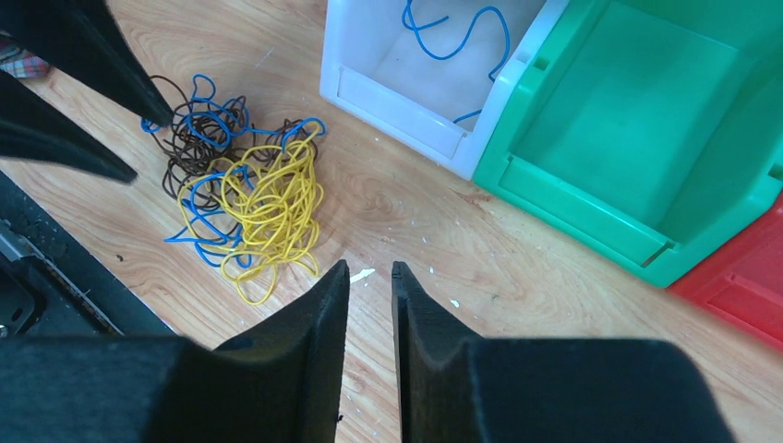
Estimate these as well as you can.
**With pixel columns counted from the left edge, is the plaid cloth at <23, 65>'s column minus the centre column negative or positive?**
negative

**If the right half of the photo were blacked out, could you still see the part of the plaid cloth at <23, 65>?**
yes

